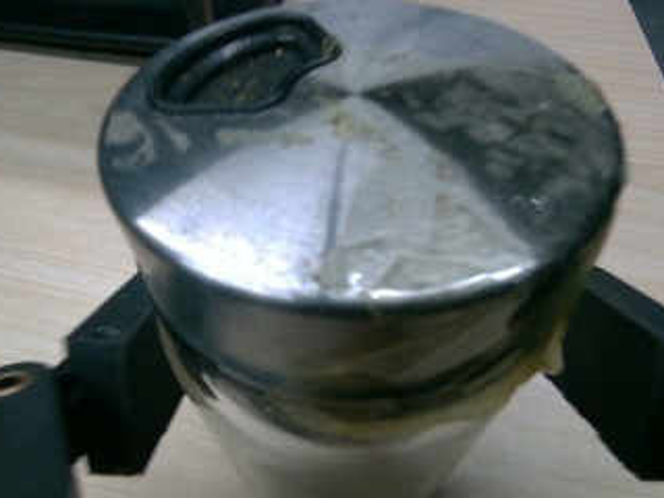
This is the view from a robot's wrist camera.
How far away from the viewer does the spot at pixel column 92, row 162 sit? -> 20.9 cm
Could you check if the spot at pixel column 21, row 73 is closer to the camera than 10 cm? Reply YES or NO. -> NO
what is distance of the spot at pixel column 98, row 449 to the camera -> 6.7 cm
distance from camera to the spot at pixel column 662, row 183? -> 19.7 cm
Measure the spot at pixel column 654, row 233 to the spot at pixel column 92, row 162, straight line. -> 24.5 cm
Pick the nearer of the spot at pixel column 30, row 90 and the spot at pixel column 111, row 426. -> the spot at pixel column 111, row 426
